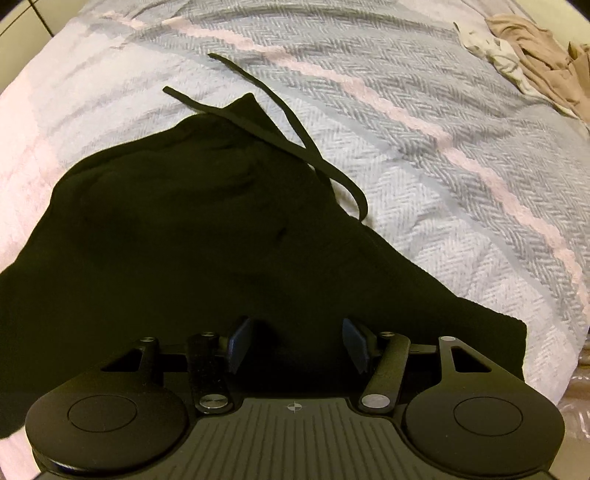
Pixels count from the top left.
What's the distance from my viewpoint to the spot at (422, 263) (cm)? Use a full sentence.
Seen from the camera, the spot at (422, 263) lies at a depth of 18.3cm.
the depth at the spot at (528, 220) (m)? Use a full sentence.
In camera coordinates, the spot at (528, 220) has a depth of 0.183m.
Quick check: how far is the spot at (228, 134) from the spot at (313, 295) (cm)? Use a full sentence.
Measured point to point, the spot at (228, 134) and the spot at (313, 295) are 14.7cm apart.
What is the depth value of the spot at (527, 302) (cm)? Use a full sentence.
The z-distance from the camera to the spot at (527, 302) is 16.5cm.
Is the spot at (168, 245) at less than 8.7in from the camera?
yes
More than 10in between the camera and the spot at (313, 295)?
no
